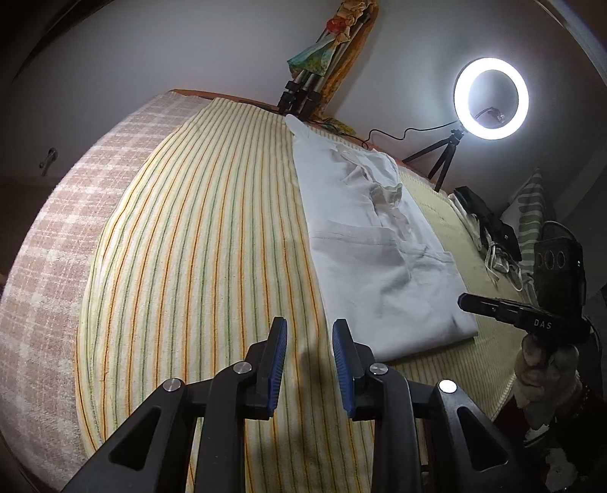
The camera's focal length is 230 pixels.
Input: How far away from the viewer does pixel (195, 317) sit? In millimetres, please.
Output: It's 133 millimetres away.
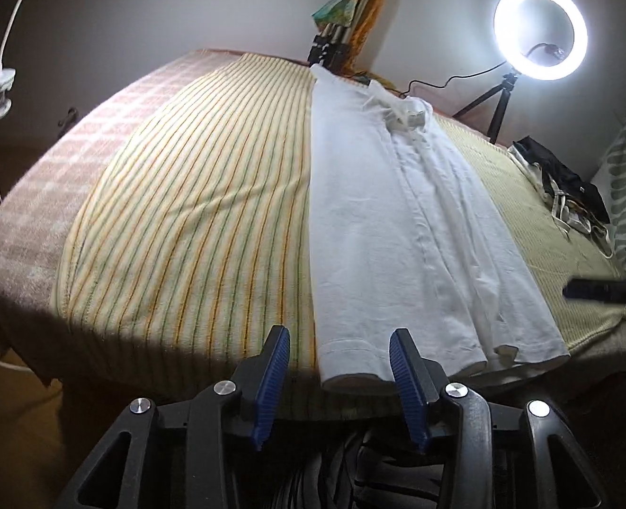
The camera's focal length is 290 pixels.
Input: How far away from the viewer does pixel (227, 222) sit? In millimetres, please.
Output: It's 186 millimetres away.
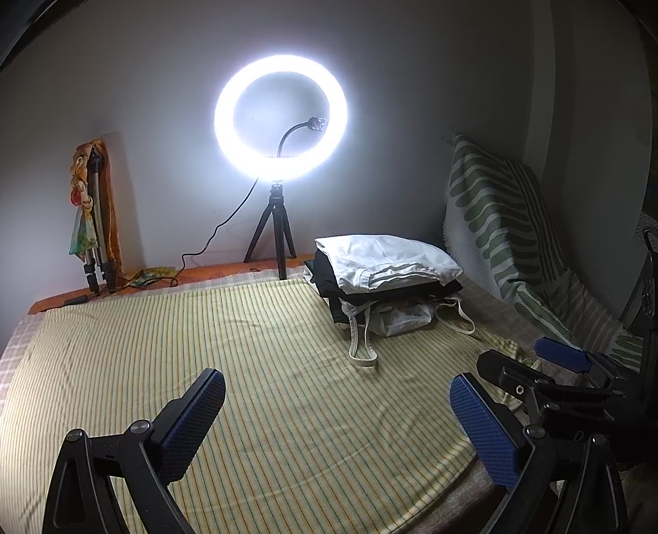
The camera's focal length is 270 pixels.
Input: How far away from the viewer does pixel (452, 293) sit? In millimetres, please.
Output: It's 493 millimetres away.
